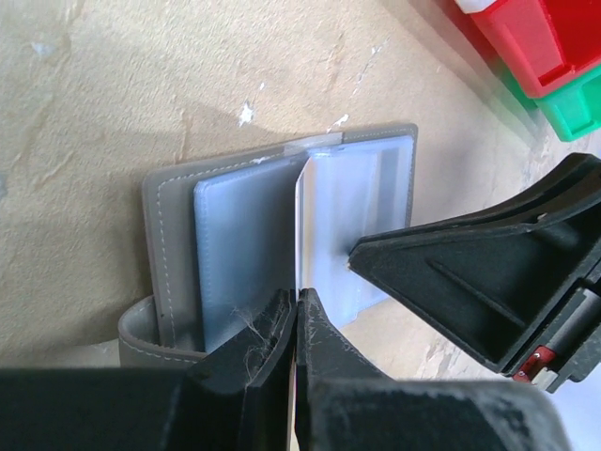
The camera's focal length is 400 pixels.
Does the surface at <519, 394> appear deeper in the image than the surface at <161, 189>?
no
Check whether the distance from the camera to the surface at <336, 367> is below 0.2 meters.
yes
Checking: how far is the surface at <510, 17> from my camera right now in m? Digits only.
0.195
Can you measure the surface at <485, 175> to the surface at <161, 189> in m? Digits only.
0.279
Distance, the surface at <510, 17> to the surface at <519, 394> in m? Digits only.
0.219
